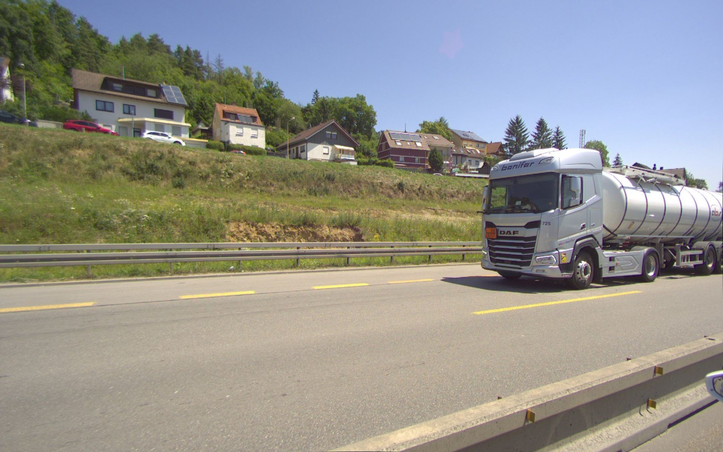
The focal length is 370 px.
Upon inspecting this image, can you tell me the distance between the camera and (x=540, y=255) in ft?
32.8

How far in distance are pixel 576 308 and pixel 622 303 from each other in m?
1.32

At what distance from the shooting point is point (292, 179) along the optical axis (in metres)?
40.1

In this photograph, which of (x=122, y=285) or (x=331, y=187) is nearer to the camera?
(x=122, y=285)

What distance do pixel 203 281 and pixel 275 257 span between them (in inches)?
218

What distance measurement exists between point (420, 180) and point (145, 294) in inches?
1938

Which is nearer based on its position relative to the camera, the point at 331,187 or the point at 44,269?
the point at 44,269

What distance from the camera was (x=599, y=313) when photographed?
21.8 ft

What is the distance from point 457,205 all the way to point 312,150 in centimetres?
2949

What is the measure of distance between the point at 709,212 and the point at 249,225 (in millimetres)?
19305

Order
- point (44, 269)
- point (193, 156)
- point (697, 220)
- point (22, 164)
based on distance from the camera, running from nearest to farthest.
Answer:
1. point (44, 269)
2. point (697, 220)
3. point (22, 164)
4. point (193, 156)

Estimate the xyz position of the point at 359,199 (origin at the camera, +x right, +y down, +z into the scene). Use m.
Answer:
(-0.54, -3.12, 41.19)

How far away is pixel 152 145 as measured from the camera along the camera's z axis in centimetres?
3355

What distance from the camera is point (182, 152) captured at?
115 feet

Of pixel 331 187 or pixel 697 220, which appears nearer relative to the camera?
pixel 697 220

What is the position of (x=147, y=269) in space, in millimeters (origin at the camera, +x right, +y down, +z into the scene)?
(-6094, 1096, 10399)

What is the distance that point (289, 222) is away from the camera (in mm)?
18944

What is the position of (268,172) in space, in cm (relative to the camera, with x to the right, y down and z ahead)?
(-996, -566, 3858)

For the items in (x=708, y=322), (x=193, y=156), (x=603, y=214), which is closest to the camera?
(x=708, y=322)

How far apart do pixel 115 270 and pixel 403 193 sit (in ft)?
134

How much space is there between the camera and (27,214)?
43.3ft

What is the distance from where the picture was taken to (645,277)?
1174 cm

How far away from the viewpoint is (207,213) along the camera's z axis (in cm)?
1682
